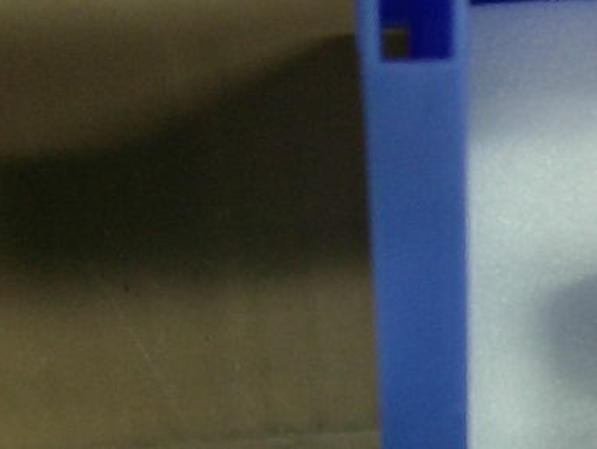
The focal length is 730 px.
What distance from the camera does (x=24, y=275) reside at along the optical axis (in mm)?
262

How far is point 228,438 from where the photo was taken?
26.9 centimetres

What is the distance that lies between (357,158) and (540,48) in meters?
0.072

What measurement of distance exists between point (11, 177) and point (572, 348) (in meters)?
0.187

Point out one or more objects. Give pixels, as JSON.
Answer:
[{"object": "wall", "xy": [414, 378]}]

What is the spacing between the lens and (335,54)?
0.236m

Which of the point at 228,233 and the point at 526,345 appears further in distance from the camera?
the point at 228,233

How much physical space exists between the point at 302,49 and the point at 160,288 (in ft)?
0.308

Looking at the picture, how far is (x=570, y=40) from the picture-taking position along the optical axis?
0.189m

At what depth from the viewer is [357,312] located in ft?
0.832

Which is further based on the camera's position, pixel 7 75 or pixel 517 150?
pixel 7 75

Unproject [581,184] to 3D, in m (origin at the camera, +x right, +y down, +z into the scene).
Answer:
(0.077, -0.011, 0.195)

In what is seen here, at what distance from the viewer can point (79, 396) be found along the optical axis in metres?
0.270

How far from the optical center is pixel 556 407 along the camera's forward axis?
0.207 metres

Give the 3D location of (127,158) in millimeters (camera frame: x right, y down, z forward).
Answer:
(-56, -21, 249)

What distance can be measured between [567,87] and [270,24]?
96mm

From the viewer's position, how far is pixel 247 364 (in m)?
0.263
